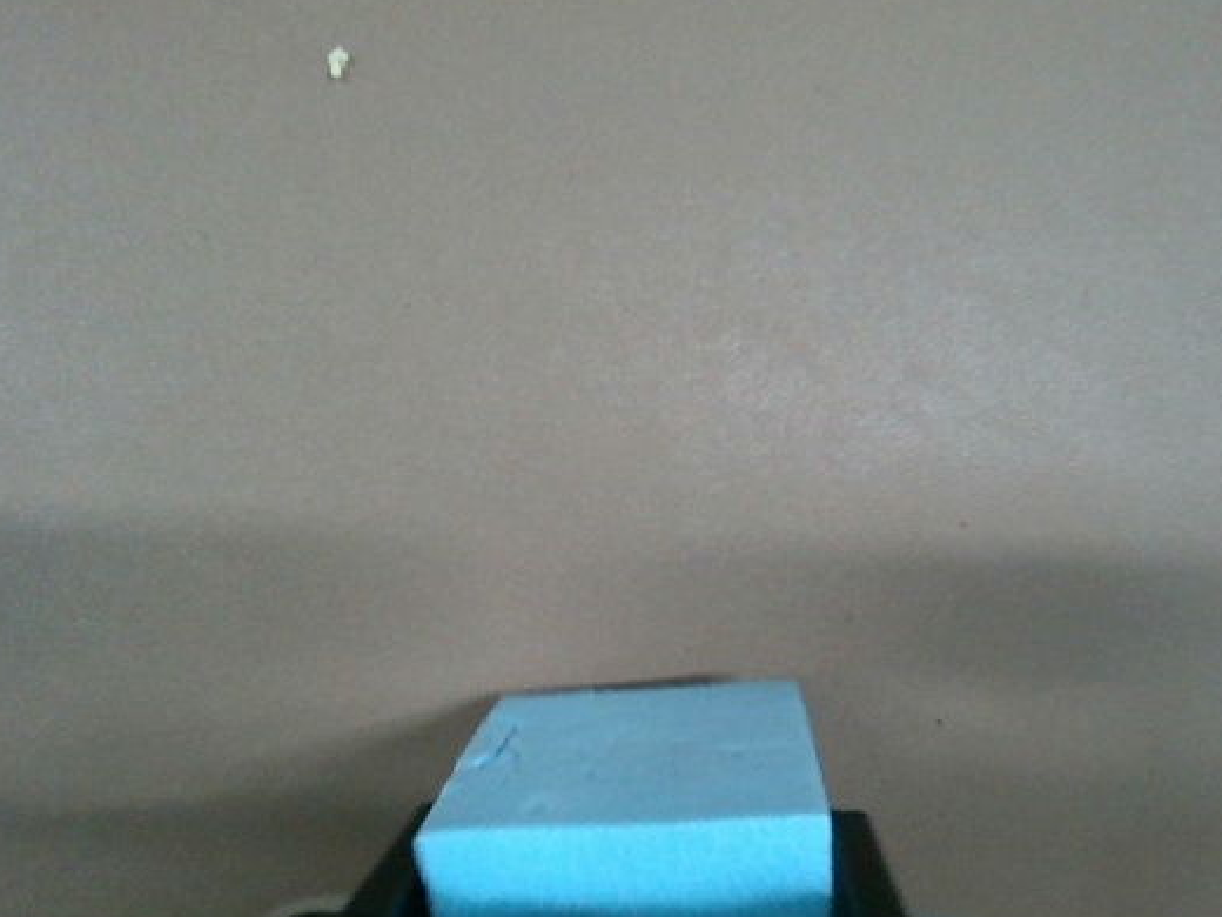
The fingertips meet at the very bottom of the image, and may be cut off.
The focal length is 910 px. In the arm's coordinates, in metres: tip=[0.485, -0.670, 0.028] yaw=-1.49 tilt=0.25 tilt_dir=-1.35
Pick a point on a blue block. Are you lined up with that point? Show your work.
Blue block: at (623, 842)
Going straight down, the gripper lands at: (643, 886)
Gap right in the picture ≈ -0.009 m
Gap up in the picture ≈ 0.023 m
Picture right, in the arm's axes = (cos(yaw), sin(yaw)) = (cos(-1.49), sin(-1.49)) = (0.081, -0.997)
Picture up, in the arm's axes = (-sin(yaw), cos(yaw)) = (0.997, 0.081)
Move = gap right × picture right + gap up × picture up = -0.009 × (0.081, -0.997) + 0.023 × (0.997, 0.081) = (0.022, 0.011) m
Target = tip + move = (0.485, -0.670) + (0.022, 0.011) = (0.507, -0.659) m
Length of the move = √(0.022² + 0.011²) = 0.025 m
Lined up (within 0.02 m)? 0.025 ≥ 0.02, so no
